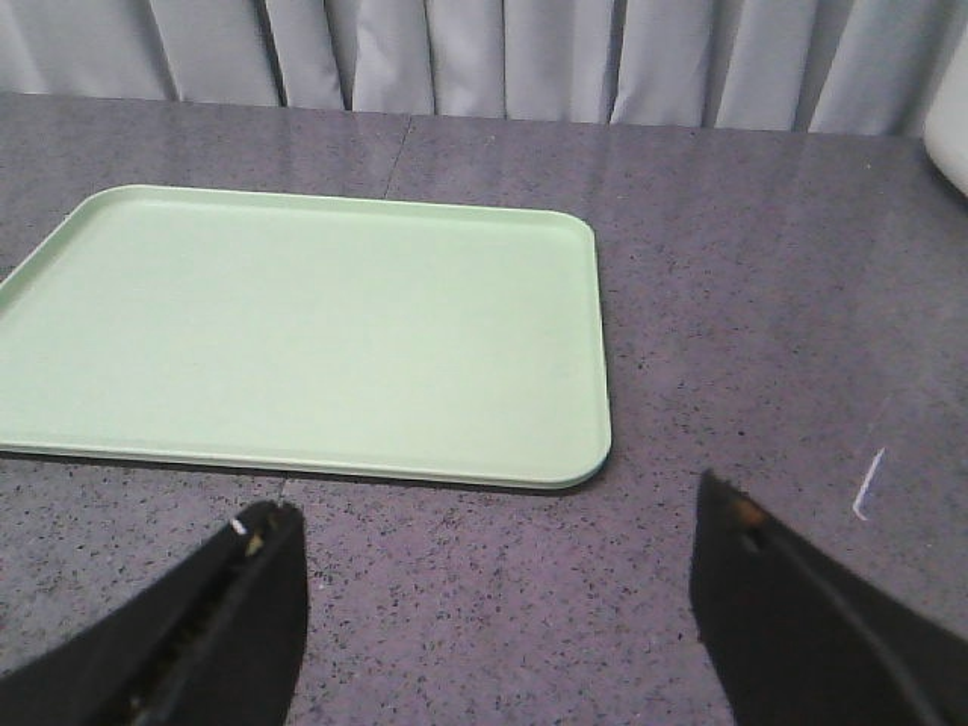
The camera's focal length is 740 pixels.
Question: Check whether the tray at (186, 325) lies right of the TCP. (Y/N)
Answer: N.

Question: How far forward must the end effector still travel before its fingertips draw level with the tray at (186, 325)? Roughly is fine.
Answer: 332 mm.

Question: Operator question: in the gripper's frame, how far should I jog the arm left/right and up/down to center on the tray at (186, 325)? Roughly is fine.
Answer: 184 mm to the left / 78 mm down.

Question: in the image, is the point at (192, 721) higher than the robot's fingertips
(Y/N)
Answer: N.

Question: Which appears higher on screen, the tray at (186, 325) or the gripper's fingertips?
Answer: The tray at (186, 325).

